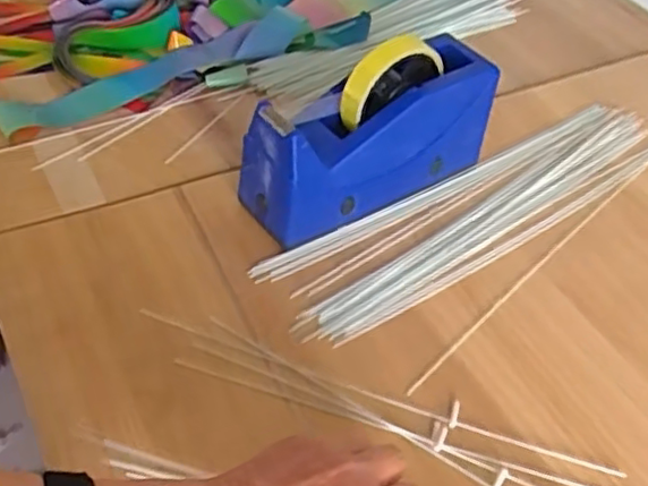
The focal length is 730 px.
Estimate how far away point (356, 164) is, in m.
0.525
